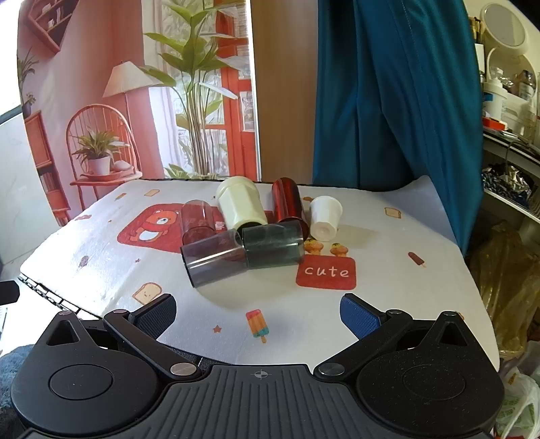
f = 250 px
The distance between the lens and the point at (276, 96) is 67 centimeters.
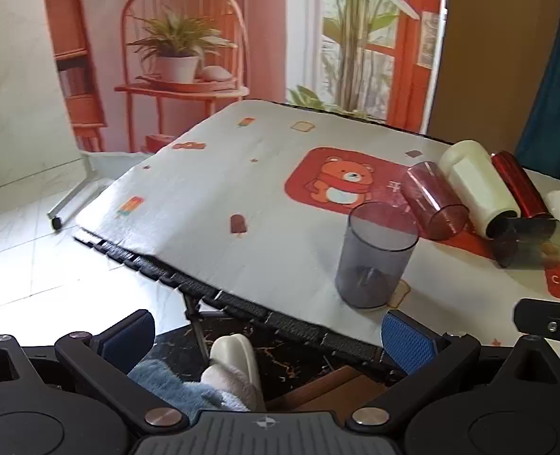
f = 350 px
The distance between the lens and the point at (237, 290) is 37 centimeters.
